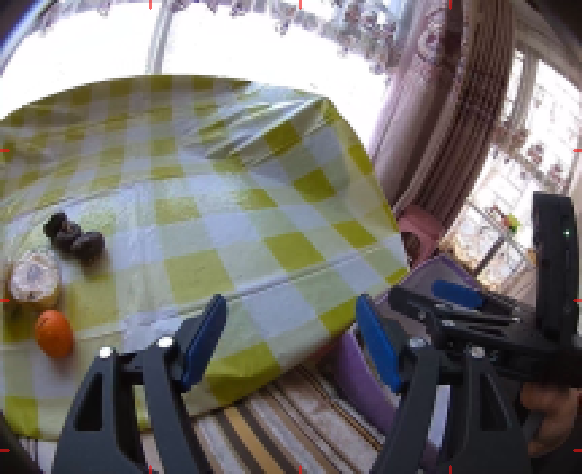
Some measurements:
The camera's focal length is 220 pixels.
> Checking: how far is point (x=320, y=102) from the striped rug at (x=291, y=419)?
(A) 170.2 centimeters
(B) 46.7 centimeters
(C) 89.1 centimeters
(B) 46.7 centimeters
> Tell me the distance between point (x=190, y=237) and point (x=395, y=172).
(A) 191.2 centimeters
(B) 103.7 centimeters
(B) 103.7 centimeters
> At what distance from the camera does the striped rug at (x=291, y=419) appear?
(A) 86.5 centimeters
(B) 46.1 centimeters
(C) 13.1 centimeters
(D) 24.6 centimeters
(C) 13.1 centimeters
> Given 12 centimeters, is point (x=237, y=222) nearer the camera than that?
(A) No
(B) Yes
(A) No
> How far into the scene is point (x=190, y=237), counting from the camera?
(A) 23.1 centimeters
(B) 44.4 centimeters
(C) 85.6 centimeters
(A) 23.1 centimeters
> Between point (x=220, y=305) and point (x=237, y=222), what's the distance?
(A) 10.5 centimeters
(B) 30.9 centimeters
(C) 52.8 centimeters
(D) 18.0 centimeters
(D) 18.0 centimeters
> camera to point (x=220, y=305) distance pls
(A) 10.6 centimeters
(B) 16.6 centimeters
(A) 10.6 centimeters
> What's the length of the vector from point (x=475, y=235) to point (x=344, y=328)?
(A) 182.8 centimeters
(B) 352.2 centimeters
(A) 182.8 centimeters
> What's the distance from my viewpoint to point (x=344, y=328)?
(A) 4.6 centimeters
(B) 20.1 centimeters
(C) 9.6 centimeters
(B) 20.1 centimeters
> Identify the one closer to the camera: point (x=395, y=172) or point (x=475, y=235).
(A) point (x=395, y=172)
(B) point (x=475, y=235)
(A) point (x=395, y=172)
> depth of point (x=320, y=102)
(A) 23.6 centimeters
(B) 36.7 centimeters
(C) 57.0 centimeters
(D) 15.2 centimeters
(B) 36.7 centimeters
